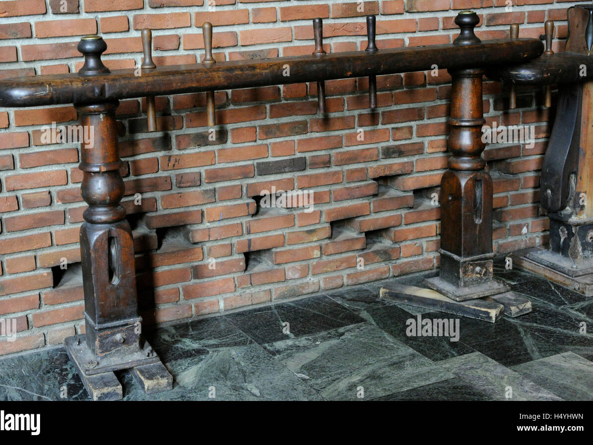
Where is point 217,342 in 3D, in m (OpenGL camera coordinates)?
(-0.30, -0.46, -2.83)

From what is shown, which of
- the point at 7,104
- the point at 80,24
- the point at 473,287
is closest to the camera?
the point at 7,104

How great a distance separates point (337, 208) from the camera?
3.27 meters

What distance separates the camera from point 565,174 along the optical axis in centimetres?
327

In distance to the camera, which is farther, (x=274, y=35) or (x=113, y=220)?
(x=274, y=35)

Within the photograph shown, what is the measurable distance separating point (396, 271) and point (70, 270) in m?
1.46

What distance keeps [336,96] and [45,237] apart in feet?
4.32

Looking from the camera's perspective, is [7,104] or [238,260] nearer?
[7,104]

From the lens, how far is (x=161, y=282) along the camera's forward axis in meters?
2.99

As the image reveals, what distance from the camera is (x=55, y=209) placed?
275 cm

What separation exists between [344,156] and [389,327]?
0.78m

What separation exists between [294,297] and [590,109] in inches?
59.7

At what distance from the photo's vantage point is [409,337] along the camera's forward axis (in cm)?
284

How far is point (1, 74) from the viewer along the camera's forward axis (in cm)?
257

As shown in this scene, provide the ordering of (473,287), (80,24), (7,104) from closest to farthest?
(7,104), (80,24), (473,287)

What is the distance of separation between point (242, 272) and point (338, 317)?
45 centimetres

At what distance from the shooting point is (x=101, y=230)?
2.46 m

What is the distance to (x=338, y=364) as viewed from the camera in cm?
263

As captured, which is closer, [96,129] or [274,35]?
[96,129]

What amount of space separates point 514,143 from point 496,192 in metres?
0.25

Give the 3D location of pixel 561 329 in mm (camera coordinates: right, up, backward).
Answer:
(1020, -412, -2867)

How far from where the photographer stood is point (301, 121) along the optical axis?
3100mm

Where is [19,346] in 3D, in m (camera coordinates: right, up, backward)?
(-1.05, -0.47, -2.78)
